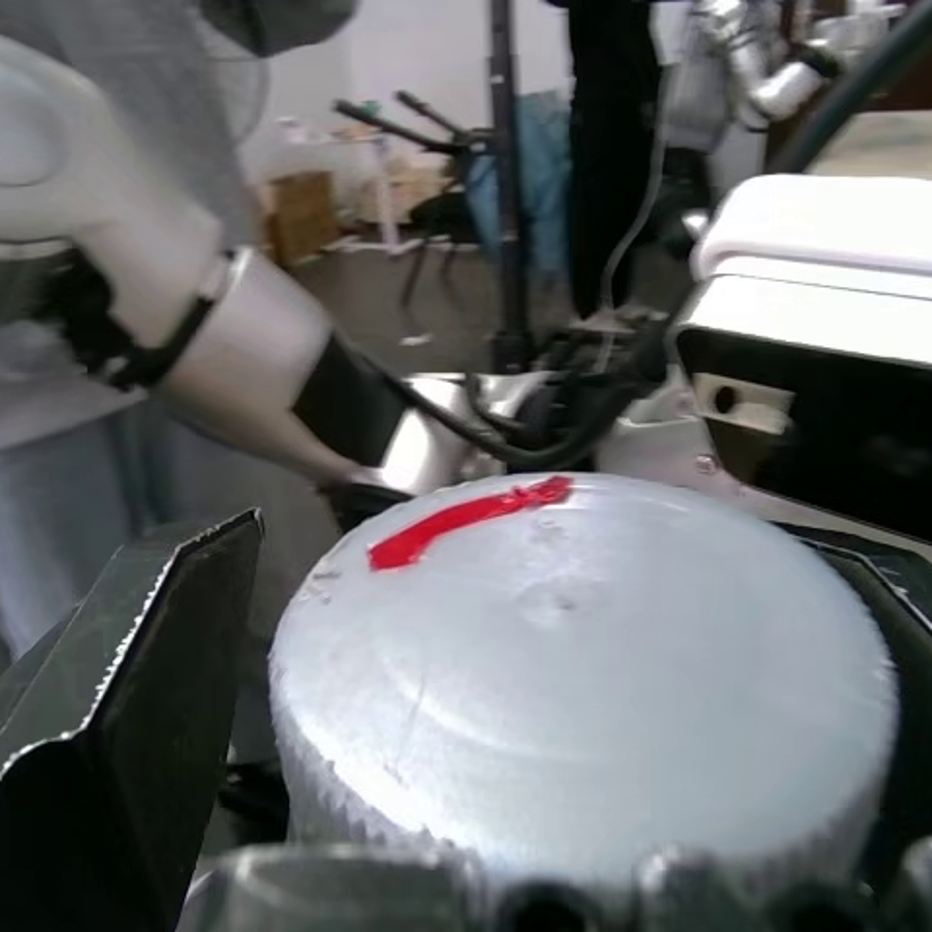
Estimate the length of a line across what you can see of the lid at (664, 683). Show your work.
Physical span: about 5.5 cm
Opposite edges: (268, 657), (898, 699)
Apparent span = sqrt((898 - 268)^2 + (699 - 657)^2) = 631 px
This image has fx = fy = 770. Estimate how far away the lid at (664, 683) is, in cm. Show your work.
Depth = focal length * physical span / apparent span = 770 * 5.5 / 631 = 6.7 cm
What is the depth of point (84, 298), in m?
0.25
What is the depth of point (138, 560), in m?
0.08
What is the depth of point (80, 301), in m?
0.25
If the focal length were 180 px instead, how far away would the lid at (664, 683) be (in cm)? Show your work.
Depth = focal length * physical span / apparent span = 180 * 5.5 / 631 = 1.6 cm
